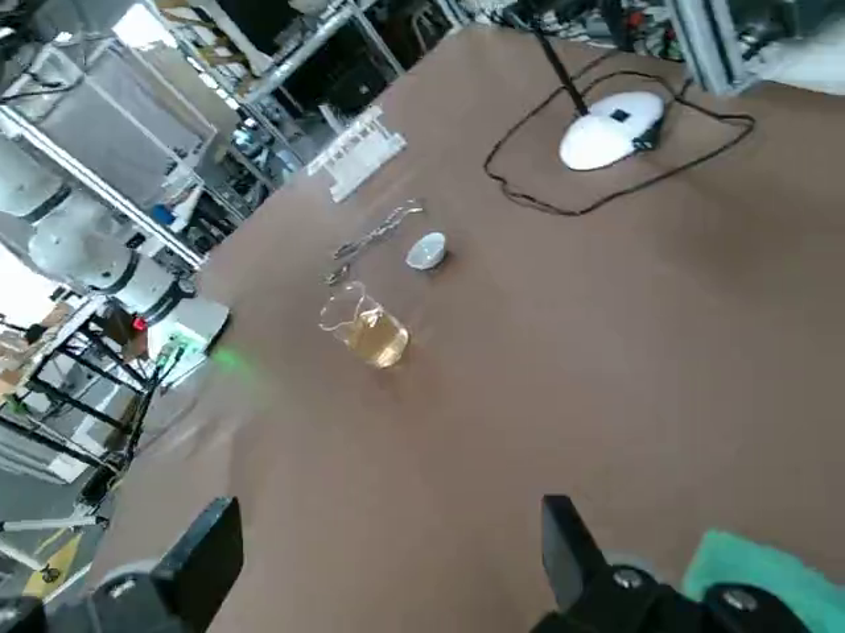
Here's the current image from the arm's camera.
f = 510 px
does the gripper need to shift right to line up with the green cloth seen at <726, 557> Yes
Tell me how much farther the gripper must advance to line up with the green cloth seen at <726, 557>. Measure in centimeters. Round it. About 14cm
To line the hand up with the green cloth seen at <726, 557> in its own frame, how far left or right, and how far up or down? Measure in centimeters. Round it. 19cm right / 11cm down
